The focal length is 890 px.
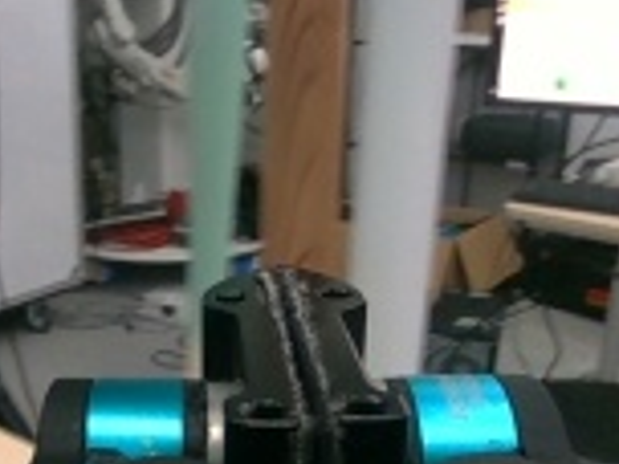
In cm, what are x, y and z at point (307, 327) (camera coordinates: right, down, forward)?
(-0.1, 1.1, 10.4)

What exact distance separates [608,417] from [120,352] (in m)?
1.57

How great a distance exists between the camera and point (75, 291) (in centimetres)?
300.9

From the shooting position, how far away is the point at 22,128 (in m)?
2.50

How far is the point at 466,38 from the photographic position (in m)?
3.09

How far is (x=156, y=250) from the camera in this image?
308.0cm

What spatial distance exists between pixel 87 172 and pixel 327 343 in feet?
10.31

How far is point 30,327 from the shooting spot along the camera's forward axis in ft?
8.80

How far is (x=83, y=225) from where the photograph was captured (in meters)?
2.87

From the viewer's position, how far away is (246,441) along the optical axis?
0.263ft

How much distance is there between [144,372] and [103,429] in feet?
7.89

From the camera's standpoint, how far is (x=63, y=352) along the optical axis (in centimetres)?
251.4

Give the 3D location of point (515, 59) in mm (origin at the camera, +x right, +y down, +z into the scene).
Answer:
(387, -330, 1818)

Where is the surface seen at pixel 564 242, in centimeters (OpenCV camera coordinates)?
(81.8, 4.2, 305.5)

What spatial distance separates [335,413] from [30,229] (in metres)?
2.65

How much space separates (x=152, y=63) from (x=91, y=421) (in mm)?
3036

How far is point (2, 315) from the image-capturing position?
261.4 centimetres
